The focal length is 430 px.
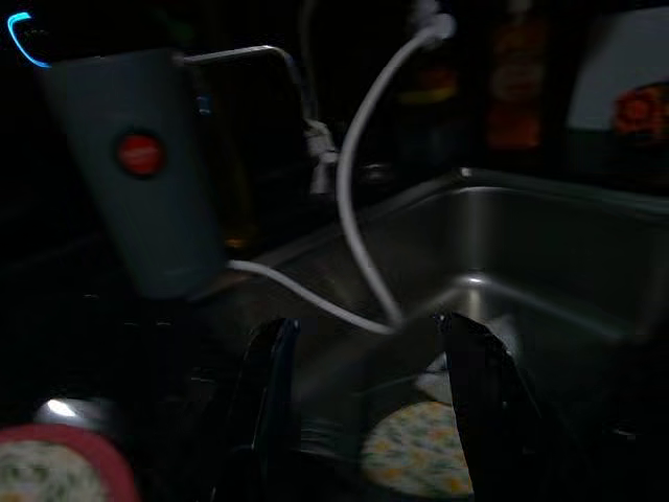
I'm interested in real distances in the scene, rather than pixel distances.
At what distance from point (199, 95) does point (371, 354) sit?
0.419 meters

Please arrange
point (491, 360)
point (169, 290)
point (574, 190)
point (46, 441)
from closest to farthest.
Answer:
point (491, 360)
point (46, 441)
point (169, 290)
point (574, 190)

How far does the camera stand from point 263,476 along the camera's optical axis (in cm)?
6.5

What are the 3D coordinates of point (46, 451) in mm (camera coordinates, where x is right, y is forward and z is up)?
(-180, 253, -122)

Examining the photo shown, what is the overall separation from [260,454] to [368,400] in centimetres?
53.3

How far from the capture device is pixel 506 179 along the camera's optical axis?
660mm

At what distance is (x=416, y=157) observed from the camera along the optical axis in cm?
72.6

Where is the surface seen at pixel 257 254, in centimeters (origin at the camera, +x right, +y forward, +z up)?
(-10.7, 53.2, -0.5)

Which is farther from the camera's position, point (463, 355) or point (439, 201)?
point (439, 201)

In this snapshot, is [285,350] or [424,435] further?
[424,435]

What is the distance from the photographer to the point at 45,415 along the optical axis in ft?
0.928

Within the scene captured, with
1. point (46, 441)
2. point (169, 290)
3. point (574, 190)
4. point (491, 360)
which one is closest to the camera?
point (491, 360)

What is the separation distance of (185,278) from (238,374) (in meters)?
0.410

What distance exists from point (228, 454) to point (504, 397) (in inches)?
1.85

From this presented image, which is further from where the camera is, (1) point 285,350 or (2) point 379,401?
(2) point 379,401

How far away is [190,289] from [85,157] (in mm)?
168

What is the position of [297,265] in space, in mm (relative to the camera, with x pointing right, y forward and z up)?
(-58, 549, -19)

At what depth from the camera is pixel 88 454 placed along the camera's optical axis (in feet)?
0.800

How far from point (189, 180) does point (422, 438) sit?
1.312ft

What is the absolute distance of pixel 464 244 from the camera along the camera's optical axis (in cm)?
71.1

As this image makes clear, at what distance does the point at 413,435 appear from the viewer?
1.682 ft

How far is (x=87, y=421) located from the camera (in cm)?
28.3

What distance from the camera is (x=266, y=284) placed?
20.52 inches
